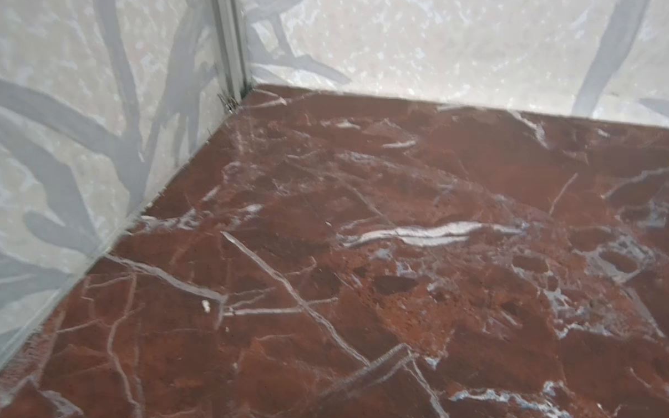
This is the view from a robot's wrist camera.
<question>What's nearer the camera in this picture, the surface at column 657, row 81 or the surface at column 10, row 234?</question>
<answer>surface at column 10, row 234</answer>
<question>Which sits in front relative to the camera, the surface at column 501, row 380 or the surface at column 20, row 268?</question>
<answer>surface at column 501, row 380</answer>
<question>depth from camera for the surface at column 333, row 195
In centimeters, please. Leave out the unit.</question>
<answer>30.7</answer>
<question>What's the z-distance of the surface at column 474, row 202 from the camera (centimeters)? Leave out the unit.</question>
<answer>30.1</answer>
